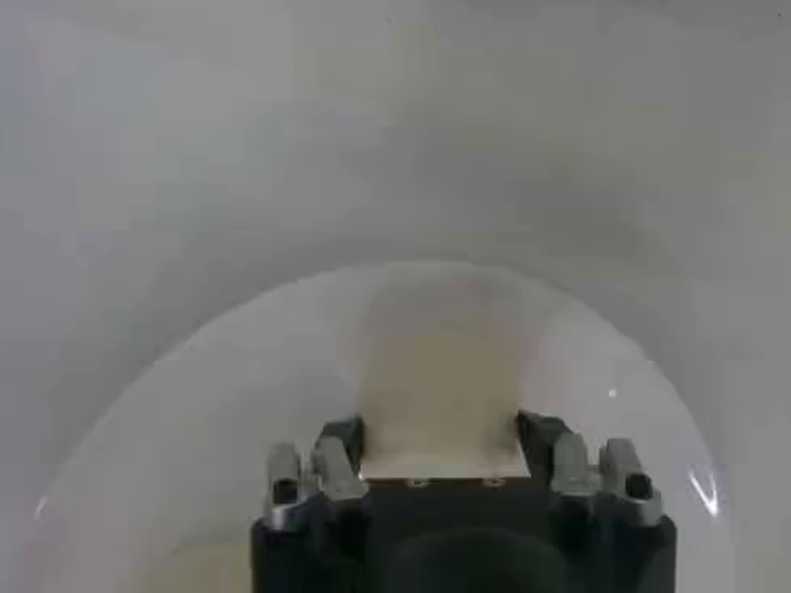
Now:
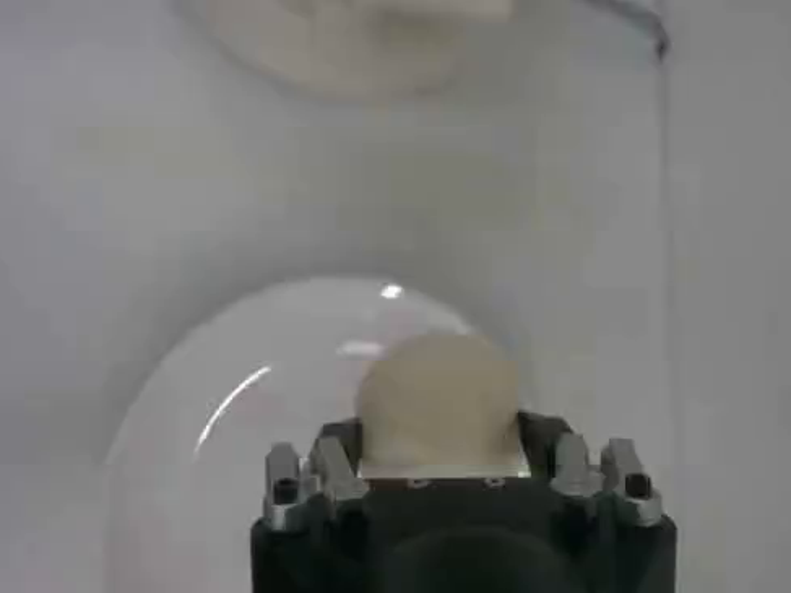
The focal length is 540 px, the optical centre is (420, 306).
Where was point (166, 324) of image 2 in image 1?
[201, 289]
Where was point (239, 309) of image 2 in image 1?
[324, 279]
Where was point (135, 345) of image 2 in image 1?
[147, 319]
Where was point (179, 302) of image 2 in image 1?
[226, 256]
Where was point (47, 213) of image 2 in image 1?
[25, 77]
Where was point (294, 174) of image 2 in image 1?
[435, 66]
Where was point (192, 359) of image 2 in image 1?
[236, 356]
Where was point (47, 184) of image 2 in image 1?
[30, 27]
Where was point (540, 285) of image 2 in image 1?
out of view
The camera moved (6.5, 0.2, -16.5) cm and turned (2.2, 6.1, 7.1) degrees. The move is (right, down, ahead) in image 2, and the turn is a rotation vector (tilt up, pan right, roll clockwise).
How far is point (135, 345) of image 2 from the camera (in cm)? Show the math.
In image 1: (147, 319)
Lens distortion: small
Without the rotation = (147, 319) rotated by (-2.2, -6.1, -7.1) degrees = (75, 381)
Disparity in x = 75 - 135 = -60 px
Pixels from centre = 75 - 420 = -345 px
Depth = (focal length * move right - pixels from centre * move ahead) / disparity = (540 * 6.5 - (-345) * (-16.5)) / (-60) = (3510 - 5692.5) / (-60) = -2182.5 / (-60) = 36.4 cm
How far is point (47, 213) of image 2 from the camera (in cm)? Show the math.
In image 1: (25, 77)
Lens distortion: small
Without the rotation = (25, 77) rotated by (-2.2, -6.1, -7.1) degrees = (-91, 139)
Disparity in x = -91 - 47 = -138 px
Pixels from centre = -91 - 420 = -511 px
Depth = (focal length * move right - pixels from centre * move ahead) / disparity = (540 * 6.5 - (-511) * (-16.5)) / (-138) = (3510 - 8431.5) / (-138) = -4921.5 / (-138) = 35.7 cm
